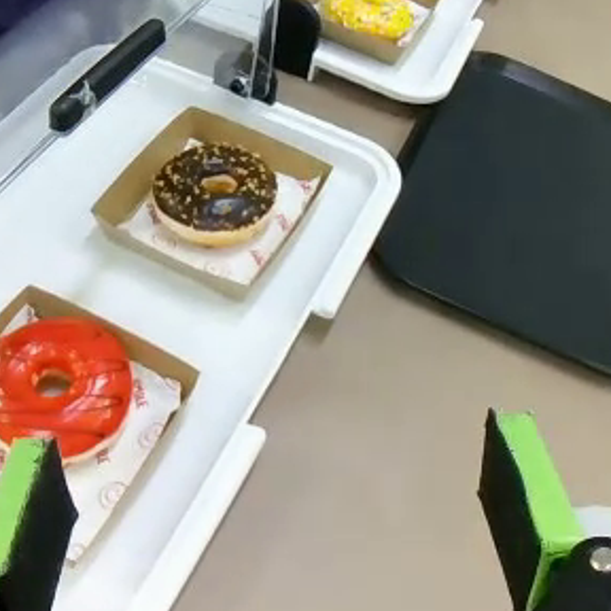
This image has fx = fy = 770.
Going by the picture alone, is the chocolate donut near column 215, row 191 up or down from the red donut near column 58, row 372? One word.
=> up
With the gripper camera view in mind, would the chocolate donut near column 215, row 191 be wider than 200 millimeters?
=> no
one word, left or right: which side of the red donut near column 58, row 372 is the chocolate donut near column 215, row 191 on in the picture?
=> right
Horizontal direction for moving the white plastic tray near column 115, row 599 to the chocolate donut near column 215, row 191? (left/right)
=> right
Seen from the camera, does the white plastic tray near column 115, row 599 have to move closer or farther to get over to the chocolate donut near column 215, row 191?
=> farther
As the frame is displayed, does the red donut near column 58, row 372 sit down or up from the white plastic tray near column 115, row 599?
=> up
